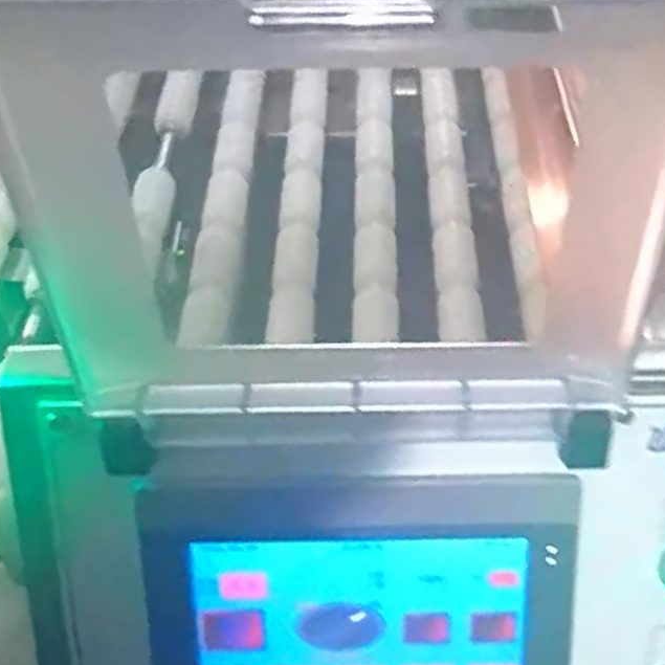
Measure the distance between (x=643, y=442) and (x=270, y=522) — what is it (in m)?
0.172

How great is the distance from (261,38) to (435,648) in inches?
11.76

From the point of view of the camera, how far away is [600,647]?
1.311 ft

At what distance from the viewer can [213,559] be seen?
39.3 centimetres

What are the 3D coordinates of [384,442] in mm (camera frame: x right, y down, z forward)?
(25, 47, 365)

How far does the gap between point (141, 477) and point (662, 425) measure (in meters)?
0.232

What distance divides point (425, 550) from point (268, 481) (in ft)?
0.263

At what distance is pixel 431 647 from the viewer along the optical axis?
1.329ft

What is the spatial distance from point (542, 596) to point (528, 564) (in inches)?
0.72

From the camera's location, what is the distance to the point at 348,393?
0.344 m

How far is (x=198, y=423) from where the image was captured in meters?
0.359

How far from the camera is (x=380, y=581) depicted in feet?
1.288

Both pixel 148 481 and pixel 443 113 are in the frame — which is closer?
pixel 148 481

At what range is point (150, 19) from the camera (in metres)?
0.226

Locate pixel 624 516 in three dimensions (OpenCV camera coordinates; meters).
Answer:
(0.135, 0.083, 0.375)

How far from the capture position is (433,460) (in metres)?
0.370

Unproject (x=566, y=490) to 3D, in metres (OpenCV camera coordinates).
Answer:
(0.107, 0.070, 0.370)

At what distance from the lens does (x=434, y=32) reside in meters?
0.232

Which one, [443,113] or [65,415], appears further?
[443,113]

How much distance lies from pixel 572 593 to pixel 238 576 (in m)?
0.156
